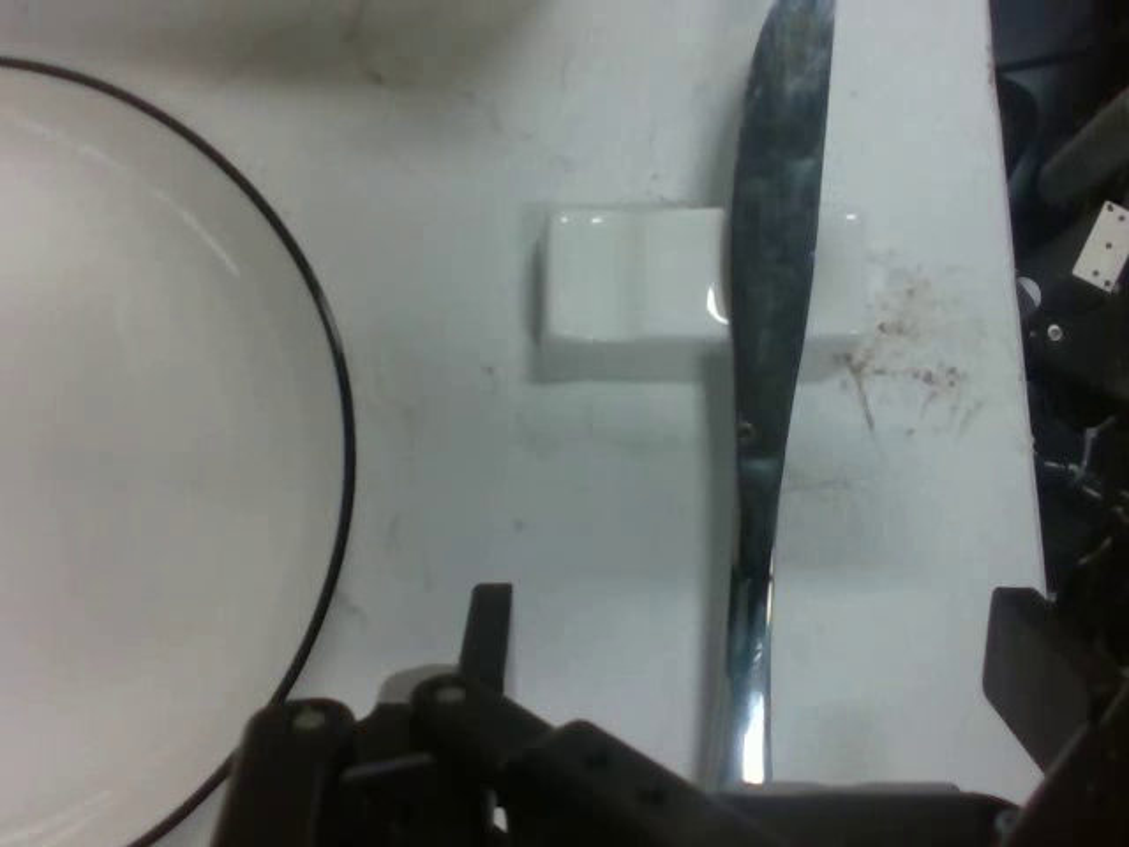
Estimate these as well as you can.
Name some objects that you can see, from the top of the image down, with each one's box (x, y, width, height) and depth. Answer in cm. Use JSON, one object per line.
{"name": "silver knife", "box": [720, 0, 114, 787], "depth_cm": 22.9}
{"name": "white plate", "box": [0, 62, 355, 785], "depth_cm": 24.2}

